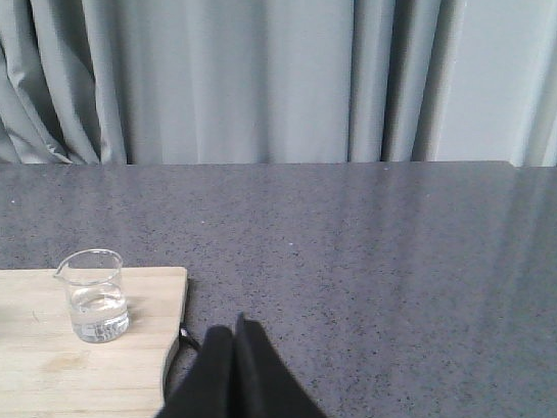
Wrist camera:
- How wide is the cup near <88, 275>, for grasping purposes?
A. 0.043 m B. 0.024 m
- A.
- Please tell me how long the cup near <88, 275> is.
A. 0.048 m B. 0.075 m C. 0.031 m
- B.
